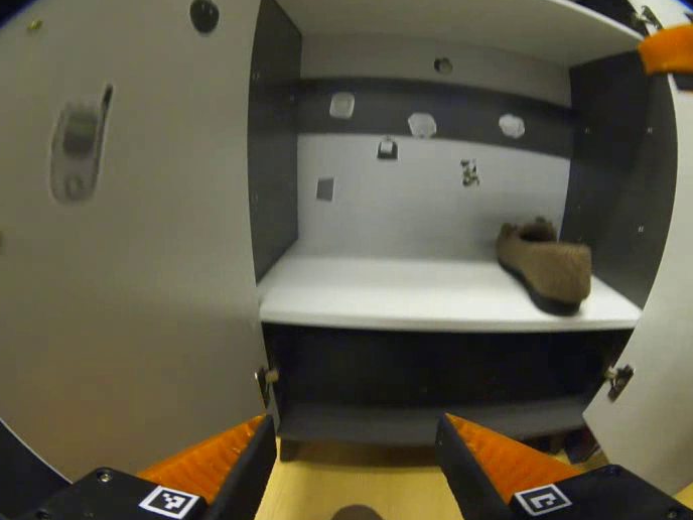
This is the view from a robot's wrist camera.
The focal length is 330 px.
<question>So how far away from us is the surface at (214, 462) in this picture? I need it in mm. Answer in a sentence.</question>
<answer>In camera coordinates, the surface at (214, 462) has a depth of 91 millimetres.</answer>
<question>Say the depth of the surface at (411, 462). I need it in mm. Answer in a sentence.</question>
<answer>The surface at (411, 462) lies at roughly 413 millimetres from the camera.</answer>
<question>How far is it from the surface at (268, 335) over to the surface at (500, 302)? I need it in mm. Answer in a sentence.</question>
<answer>A string stretched from the surface at (268, 335) to the surface at (500, 302) would measure 279 millimetres.</answer>
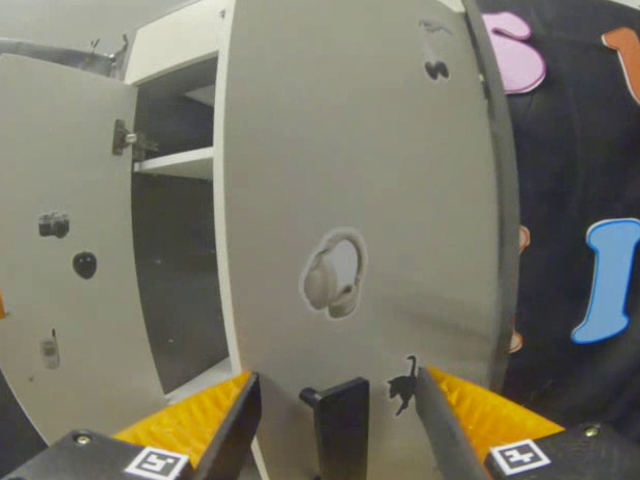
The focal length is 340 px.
<question>So how far away from us is the surface at (601, 223) in this picture? I need it in mm. Answer in a sentence.</question>
<answer>In camera coordinates, the surface at (601, 223) has a depth of 473 millimetres.</answer>
<question>Say the depth of the surface at (134, 130). I need it in mm. Answer in a sentence.</question>
<answer>The surface at (134, 130) lies at roughly 433 millimetres from the camera.</answer>
<question>How far is it from the surface at (561, 223) over to the surface at (459, 285)? I need it in mm. Answer in a sentence.</question>
<answer>A string stretched from the surface at (561, 223) to the surface at (459, 285) would measure 445 millimetres.</answer>
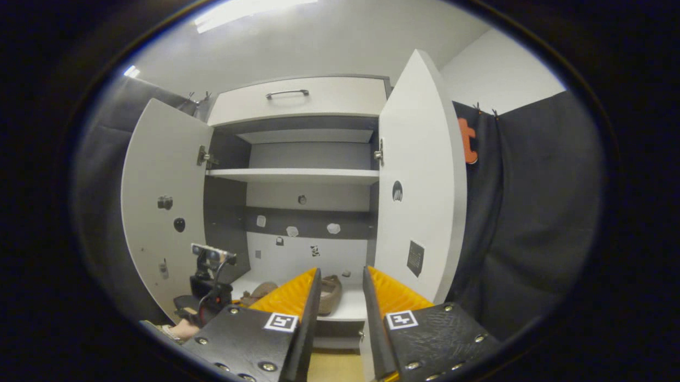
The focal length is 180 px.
<question>So how far away from us is the surface at (427, 73) in this picture? I need it in mm. Answer in a sentence.</question>
<answer>In camera coordinates, the surface at (427, 73) has a depth of 126 millimetres.</answer>
<question>Say the depth of the surface at (239, 161). I need it in mm. Answer in a sentence.</question>
<answer>The surface at (239, 161) lies at roughly 569 millimetres from the camera.</answer>
<question>How far is it from the surface at (278, 95) over to the surface at (314, 161)? I need it in mm. Answer in a sentence.</question>
<answer>A string stretched from the surface at (278, 95) to the surface at (314, 161) would measure 319 millimetres.</answer>
